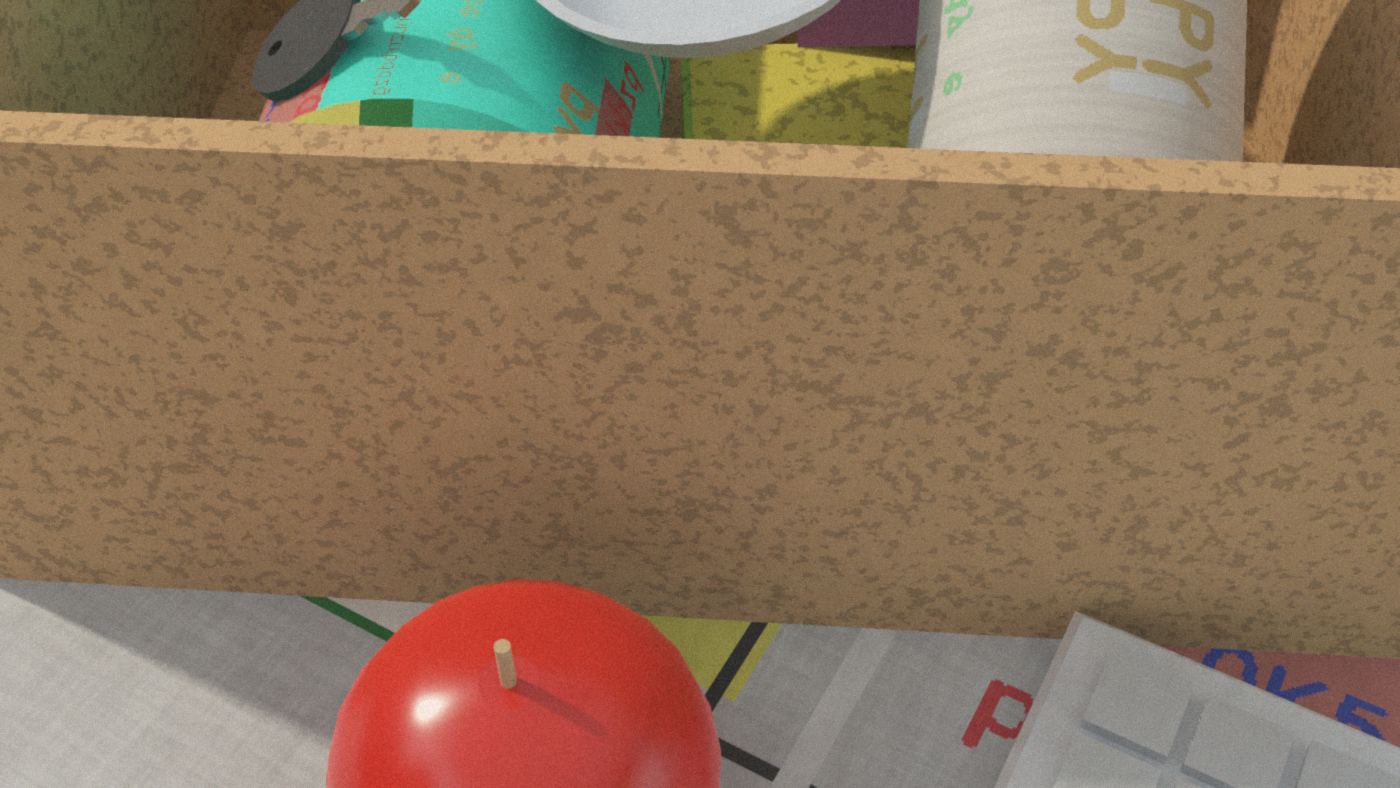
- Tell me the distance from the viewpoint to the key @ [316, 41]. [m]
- 0.300 metres
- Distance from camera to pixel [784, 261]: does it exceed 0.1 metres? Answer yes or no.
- yes
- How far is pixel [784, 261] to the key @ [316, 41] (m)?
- 0.119 metres
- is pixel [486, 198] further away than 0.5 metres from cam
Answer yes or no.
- no
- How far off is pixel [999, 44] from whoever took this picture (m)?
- 0.288 metres
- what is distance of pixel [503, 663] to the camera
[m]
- 0.230 metres
